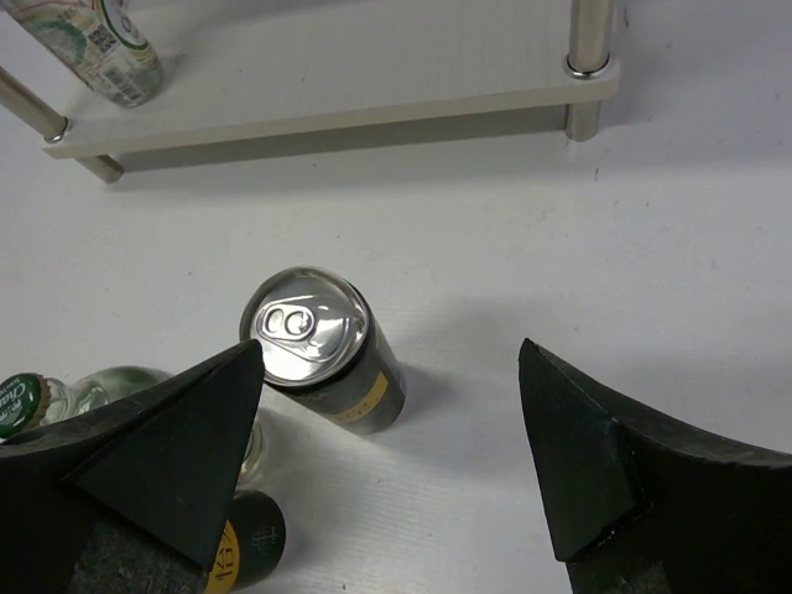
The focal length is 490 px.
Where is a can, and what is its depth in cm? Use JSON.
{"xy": [328, 355], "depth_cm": 19.8}
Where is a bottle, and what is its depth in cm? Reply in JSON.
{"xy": [89, 34], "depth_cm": 36.7}
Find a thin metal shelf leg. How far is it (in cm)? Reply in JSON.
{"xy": [31, 102], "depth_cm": 41.1}
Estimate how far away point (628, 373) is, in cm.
30.3
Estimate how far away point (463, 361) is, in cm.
33.3
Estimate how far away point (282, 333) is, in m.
0.204
